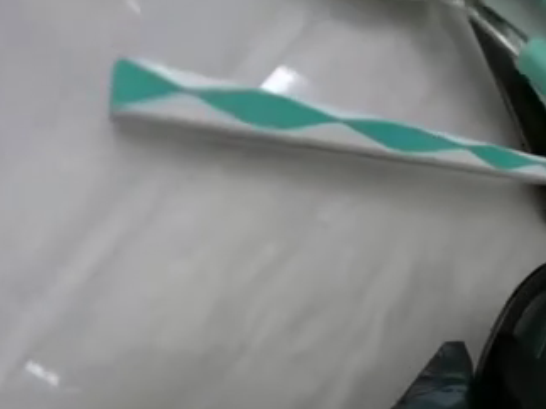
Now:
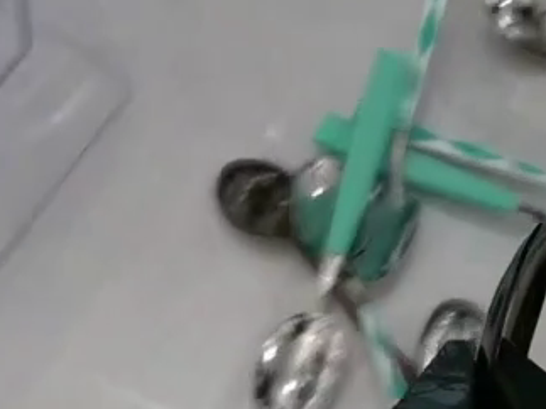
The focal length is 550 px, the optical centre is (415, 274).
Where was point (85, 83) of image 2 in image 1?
out of view
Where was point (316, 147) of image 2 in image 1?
out of view
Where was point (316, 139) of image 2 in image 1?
out of view
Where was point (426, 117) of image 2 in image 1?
out of view
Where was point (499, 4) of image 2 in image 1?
out of view
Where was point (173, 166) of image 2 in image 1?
out of view
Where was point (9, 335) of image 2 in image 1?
out of view
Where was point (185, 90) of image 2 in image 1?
out of view
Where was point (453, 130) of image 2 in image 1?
out of view
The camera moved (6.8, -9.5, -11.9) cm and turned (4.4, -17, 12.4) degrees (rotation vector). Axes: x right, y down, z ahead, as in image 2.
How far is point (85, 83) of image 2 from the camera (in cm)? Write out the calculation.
Match in image 1: out of view, so can't triangulate
Depth by eye ≈ 29.0 cm
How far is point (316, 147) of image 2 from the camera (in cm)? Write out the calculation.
Match in image 1: out of view, so can't triangulate
Depth by eye ≈ 29.0 cm
